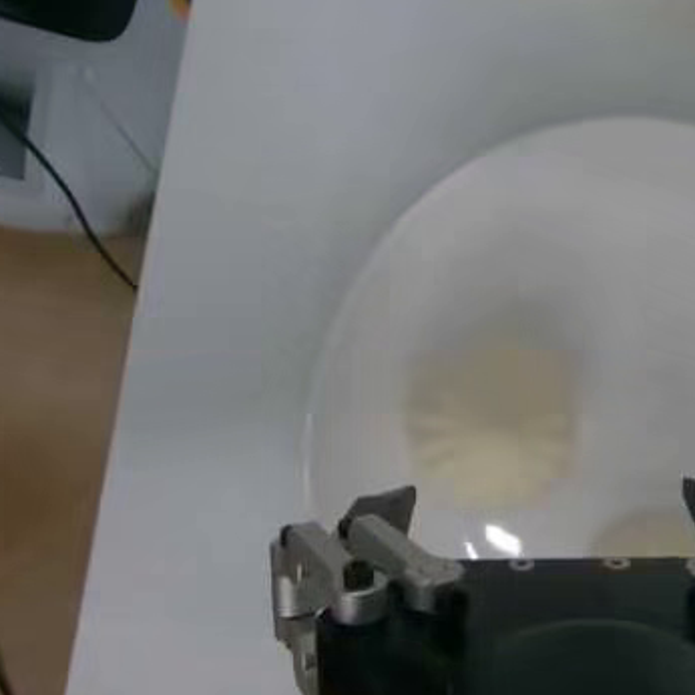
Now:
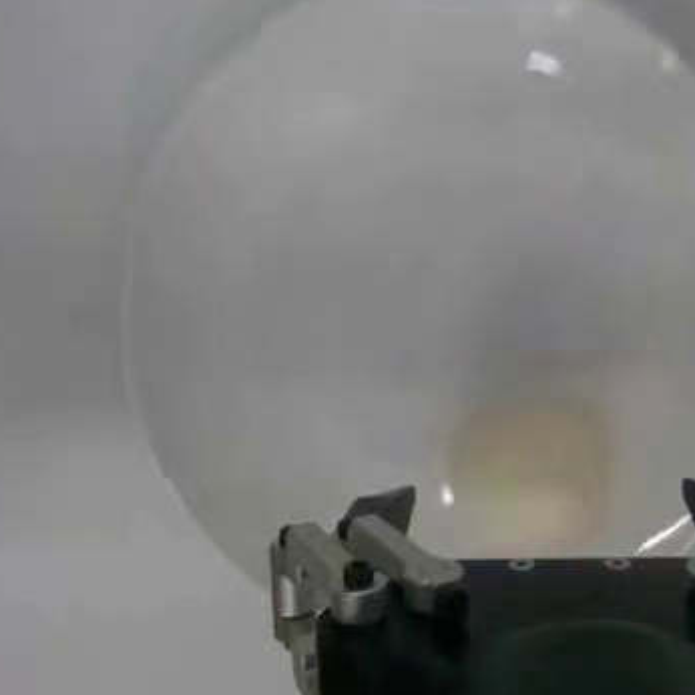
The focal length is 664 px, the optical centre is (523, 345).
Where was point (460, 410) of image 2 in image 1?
[592, 530]
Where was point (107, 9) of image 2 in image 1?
[321, 139]
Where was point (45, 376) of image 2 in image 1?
[226, 463]
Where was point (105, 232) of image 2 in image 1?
[294, 337]
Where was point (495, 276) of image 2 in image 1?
[638, 403]
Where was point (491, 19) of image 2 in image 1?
[664, 166]
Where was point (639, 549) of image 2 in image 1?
out of view
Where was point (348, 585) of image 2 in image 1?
on the gripper
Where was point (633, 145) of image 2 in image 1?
out of view
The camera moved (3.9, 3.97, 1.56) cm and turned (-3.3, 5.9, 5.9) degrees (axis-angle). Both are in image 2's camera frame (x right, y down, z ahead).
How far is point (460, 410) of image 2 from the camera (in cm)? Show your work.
Match in image 1: (592, 530)
Lens distortion: small
Corrected for the turn = (592, 530) rotated by (3.3, -5.9, -5.9) degrees = (539, 484)
Disparity in x = 539 − 460 = 79 px
Pixels from centre = 539 − 523 = 16 px
Depth = (focal length × move right − pixels from centre × move ahead) ÷ disparity = (664 × 3.9 − 16 × 1.56) ÷ 79 = (2589.6 − 24.96) ÷ 79 = 2564.64 ÷ 79 = 32.5 cm
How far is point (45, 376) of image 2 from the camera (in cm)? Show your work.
Match in image 1: (226, 463)
Lens distortion: small
Corrected for the turn = (226, 463) rotated by (3.3, -5.9, -5.9) degrees = (156, 464)
Disparity in x = 156 − 45 = 111 px
Pixels from centre = 156 − 523 = -367 px
Depth = (focal length × move right − pixels from centre × move ahead) ÷ disparity = (664 × 3.9 − (-367) × 1.56) ÷ 111 = (2589.6 − (-572.52)) ÷ 111 = 3162.12 ÷ 111 = 28.5 cm
